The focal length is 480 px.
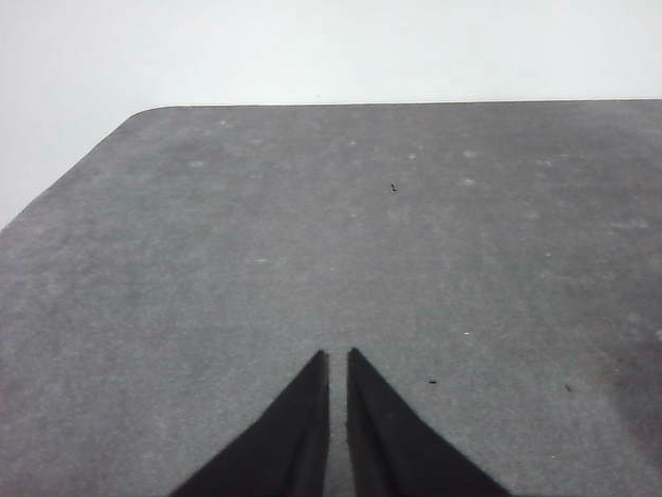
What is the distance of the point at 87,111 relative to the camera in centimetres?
70.1

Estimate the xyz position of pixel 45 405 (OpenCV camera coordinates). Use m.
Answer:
(-0.152, 0.084, 0.261)

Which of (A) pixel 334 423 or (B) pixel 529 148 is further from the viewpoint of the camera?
(B) pixel 529 148

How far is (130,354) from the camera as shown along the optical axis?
29.1 centimetres

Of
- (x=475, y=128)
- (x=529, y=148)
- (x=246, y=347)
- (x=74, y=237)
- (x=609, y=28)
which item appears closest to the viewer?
(x=246, y=347)

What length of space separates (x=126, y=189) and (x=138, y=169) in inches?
1.98

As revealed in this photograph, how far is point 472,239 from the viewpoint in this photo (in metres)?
0.393

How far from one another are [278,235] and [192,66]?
39.1 centimetres

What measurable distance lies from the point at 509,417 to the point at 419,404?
0.045m

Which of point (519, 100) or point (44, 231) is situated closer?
point (44, 231)

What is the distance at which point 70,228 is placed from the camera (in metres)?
0.420

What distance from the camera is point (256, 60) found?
0.674m

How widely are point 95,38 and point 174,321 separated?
1.696 ft

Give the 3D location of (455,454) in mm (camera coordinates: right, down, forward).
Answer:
(20, 33, 77)

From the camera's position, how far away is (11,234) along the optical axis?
415 millimetres

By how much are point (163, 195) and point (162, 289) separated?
156 millimetres

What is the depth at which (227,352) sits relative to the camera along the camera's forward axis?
0.291m

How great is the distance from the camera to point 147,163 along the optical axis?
539mm

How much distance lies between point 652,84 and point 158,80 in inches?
28.06

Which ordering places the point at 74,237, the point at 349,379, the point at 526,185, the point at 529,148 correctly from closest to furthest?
1. the point at 349,379
2. the point at 74,237
3. the point at 526,185
4. the point at 529,148

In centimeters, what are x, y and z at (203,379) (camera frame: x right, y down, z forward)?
(-7.2, 7.3, 27.4)

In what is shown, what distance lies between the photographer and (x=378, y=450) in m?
0.078
